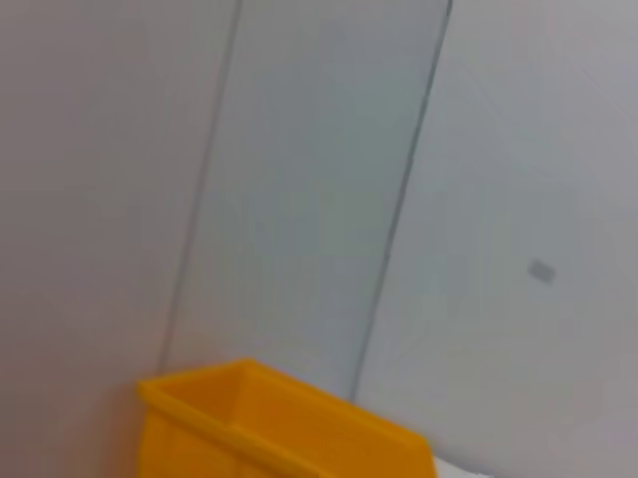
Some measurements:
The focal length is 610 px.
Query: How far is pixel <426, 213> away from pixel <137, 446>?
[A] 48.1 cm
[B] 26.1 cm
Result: [A] 48.1 cm
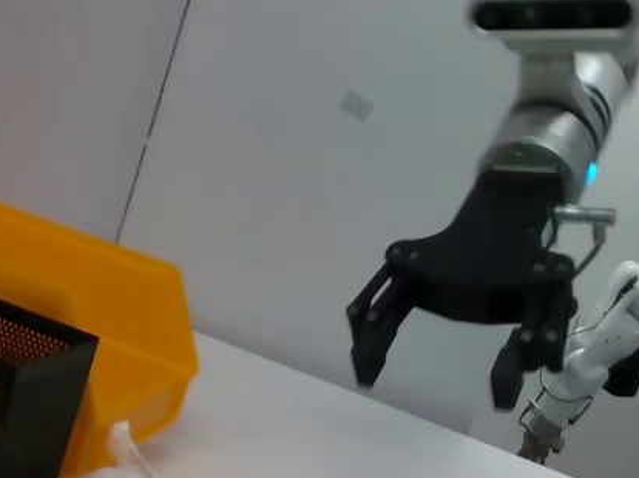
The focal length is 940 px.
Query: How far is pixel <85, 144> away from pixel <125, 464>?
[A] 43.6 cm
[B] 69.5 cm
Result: [A] 43.6 cm
